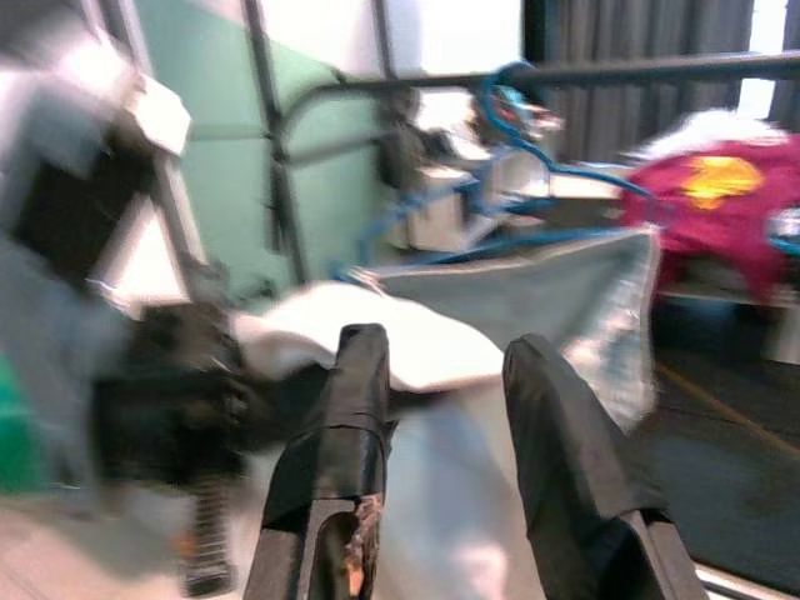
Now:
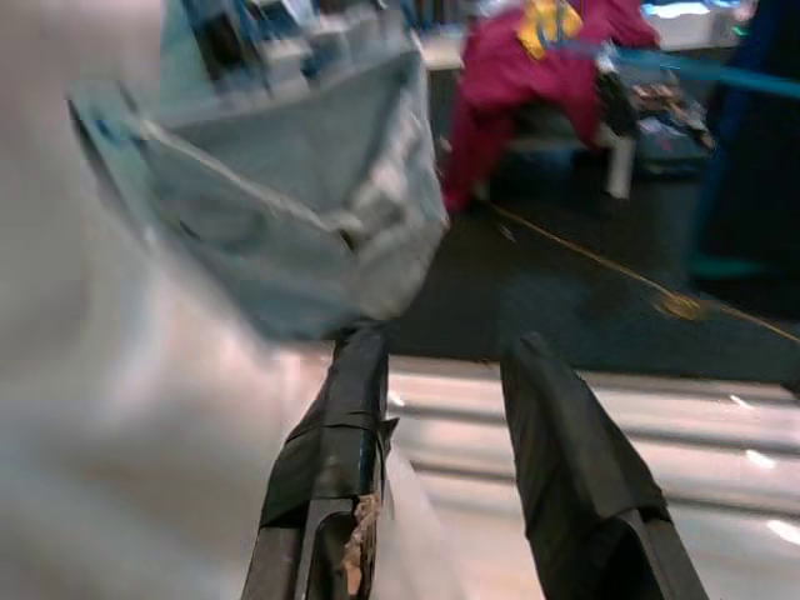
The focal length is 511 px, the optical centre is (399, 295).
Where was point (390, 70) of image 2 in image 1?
[602, 246]
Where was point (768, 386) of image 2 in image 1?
out of view
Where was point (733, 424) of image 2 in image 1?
out of view
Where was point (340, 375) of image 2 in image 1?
on the gripper
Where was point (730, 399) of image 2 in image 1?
out of view
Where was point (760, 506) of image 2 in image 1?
out of view
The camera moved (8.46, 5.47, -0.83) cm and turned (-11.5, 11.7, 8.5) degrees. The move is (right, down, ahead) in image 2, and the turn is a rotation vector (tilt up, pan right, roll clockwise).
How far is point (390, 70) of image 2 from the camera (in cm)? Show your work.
Same point in image 1: (602, 246)
Lens distortion: small
With the camera's turn undone = (602, 246) rotated by (11.5, -11.7, -8.5) degrees = (478, 123)
Parallax in x = 478 − 390 = 88 px
Pixels from centre = 478 − 399 = 79 px
Depth = (focal length × move right − pixels from centre × move ahead) / parallax = (511 × 8.46 − 79 × (-0.83)) / 88 = (4323.06 − (-65.57)) / 88 = 4388.63 / 88 = 49.9 cm
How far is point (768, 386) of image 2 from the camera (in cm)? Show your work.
Same point in image 1: out of view, so can't triangulate
Depth ≈ 98.9 cm
